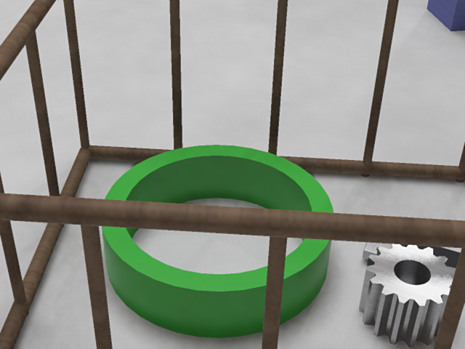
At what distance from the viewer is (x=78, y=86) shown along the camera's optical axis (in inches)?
12.97

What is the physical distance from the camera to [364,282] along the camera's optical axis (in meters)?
0.27

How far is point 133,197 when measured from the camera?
11.80 inches

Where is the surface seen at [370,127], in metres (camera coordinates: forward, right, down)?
(0.333, 0.064, -0.022)

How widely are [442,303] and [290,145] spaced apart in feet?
0.46

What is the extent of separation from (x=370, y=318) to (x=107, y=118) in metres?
0.19

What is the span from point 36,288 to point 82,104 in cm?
9.8

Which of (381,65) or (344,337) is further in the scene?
(381,65)

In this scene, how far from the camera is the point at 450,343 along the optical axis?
0.613 feet

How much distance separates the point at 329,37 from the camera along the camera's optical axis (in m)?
0.48

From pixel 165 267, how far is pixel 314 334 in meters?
0.06

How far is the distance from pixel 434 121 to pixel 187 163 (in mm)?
154

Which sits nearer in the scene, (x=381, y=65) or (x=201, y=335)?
(x=201, y=335)

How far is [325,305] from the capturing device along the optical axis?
27.8cm

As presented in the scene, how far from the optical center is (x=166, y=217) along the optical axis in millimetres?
167

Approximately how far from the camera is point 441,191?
1.117 feet

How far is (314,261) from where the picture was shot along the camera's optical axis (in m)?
0.27

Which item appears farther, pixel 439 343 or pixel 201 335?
pixel 201 335

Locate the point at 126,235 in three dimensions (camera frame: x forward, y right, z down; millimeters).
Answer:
(273, -41, 23)

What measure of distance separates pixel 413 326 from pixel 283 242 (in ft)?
0.35

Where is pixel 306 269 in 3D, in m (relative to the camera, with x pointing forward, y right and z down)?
(0.263, 0.027, 0.035)

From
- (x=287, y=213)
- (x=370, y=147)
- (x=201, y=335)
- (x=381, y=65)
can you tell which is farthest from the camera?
(x=370, y=147)

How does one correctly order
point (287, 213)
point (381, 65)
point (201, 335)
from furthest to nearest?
1. point (381, 65)
2. point (201, 335)
3. point (287, 213)
